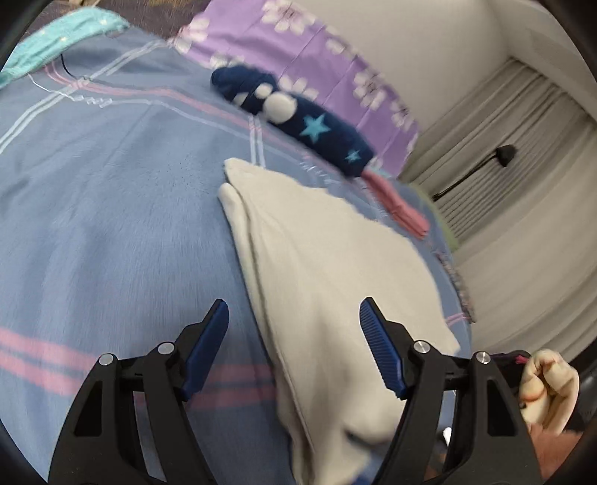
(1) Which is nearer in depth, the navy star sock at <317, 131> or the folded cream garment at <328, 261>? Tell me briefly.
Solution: The folded cream garment is closer.
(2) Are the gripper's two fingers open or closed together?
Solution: The two fingers are open, with a gap between them.
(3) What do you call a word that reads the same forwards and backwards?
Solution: A word that reads the same both ways is called a palindrome.
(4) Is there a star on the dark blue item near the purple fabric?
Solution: Yes, there is.
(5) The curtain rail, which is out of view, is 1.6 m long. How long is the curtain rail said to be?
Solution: The curtain rail is said to be 1.6 m long.
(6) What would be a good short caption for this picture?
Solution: Robot gripper reaching over cream fabric
